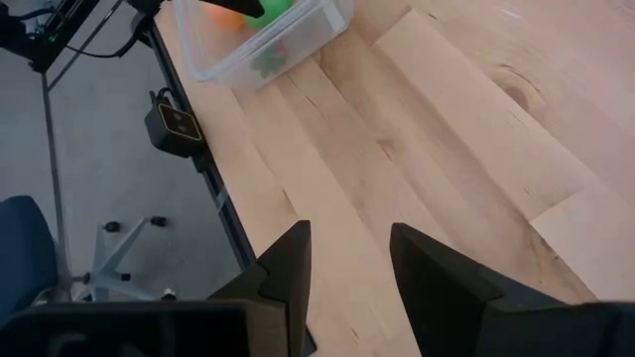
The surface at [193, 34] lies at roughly 31.4 centimeters from the camera.
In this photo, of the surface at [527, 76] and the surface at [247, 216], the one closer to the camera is the surface at [527, 76].
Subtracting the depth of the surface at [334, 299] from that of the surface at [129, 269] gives 135.3 centimeters.
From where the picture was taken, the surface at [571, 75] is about 21.0 centimeters away.
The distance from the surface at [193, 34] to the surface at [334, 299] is 28.0 centimeters.
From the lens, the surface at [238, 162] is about 33.4 centimeters away.
